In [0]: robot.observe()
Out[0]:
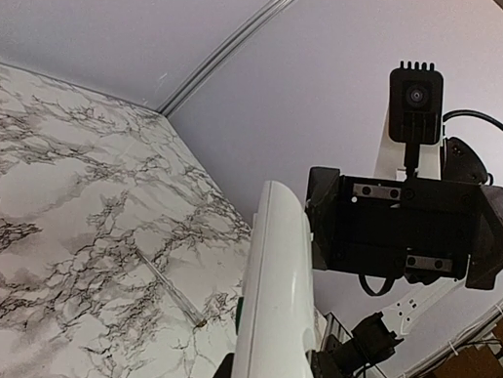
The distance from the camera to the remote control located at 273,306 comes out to 81 mm.
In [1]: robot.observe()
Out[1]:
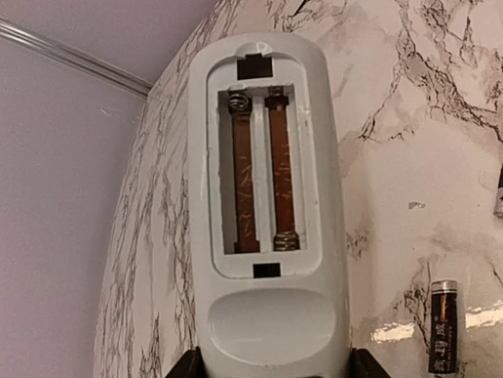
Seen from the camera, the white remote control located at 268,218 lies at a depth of 85 mm.
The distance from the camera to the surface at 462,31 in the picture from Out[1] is 126 mm.
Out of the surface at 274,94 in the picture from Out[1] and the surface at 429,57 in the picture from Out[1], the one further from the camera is the surface at 429,57 in the picture from Out[1].
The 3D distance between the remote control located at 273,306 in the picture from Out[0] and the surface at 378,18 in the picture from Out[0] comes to 894 mm.
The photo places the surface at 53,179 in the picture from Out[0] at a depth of 369 mm.
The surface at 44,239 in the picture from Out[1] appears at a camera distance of 559 mm.
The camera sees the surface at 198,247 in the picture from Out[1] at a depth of 86 mm.
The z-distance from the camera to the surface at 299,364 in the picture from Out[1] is 74 mm.
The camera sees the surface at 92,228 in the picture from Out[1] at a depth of 630 mm.
